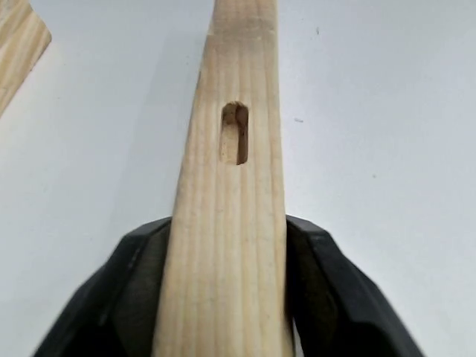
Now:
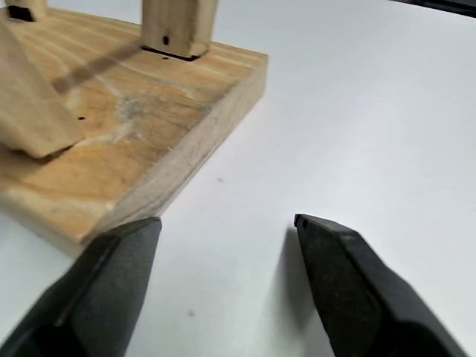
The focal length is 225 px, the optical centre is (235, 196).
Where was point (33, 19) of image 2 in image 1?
out of view
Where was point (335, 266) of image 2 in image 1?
on the gripper
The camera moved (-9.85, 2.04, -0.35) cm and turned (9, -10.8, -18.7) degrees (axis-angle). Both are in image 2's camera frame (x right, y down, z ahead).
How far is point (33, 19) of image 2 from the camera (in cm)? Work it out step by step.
Match in image 1: out of view, so can't triangulate
Estimated depth ≈ 19.6 cm
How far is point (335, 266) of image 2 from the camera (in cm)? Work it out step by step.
Match in image 1: it moves with the camera, so can't triangulate
Estimated depth ≈ 6.9 cm
